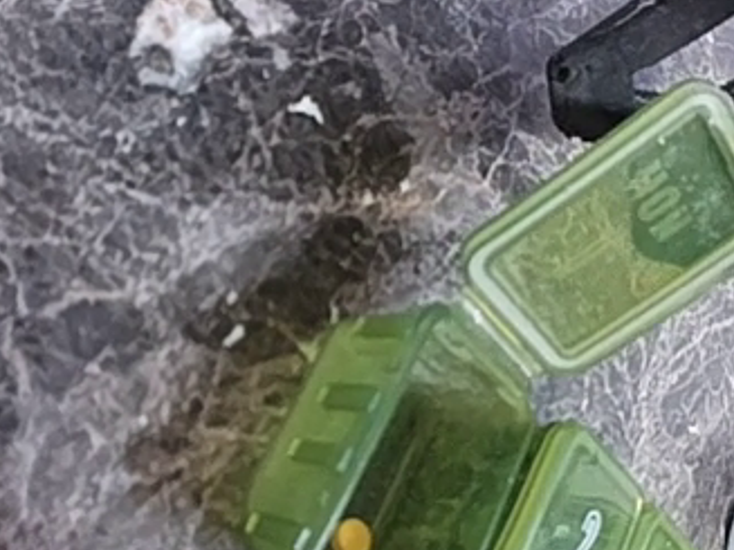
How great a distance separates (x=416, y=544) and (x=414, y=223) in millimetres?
52

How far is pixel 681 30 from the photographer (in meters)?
0.128

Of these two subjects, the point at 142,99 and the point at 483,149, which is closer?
the point at 142,99

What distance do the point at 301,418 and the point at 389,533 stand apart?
0.019 meters

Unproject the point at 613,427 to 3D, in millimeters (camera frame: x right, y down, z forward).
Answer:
(54, 33, 159)

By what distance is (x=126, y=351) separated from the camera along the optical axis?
3.50 inches

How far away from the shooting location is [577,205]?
92 millimetres

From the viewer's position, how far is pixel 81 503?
8.3cm

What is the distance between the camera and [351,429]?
90mm

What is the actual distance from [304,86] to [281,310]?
3.3 centimetres

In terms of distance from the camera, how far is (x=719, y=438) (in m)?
0.199

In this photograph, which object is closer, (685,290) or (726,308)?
(685,290)

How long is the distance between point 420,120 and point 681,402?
10.7cm

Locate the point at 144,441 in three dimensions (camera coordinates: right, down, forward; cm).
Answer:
(-2.7, 2.0, 8.9)

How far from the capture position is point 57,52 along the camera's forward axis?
0.086 m

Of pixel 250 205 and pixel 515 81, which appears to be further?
pixel 515 81

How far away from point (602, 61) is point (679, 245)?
0.173 ft

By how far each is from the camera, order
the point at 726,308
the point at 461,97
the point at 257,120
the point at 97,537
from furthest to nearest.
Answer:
the point at 726,308 > the point at 461,97 > the point at 257,120 > the point at 97,537

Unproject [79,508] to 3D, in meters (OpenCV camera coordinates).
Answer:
(-0.033, 0.027, 0.083)

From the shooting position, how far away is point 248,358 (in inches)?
3.95

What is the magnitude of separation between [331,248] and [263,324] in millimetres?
16

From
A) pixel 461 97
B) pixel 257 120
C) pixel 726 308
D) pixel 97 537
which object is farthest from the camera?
pixel 726 308

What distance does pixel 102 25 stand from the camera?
90mm
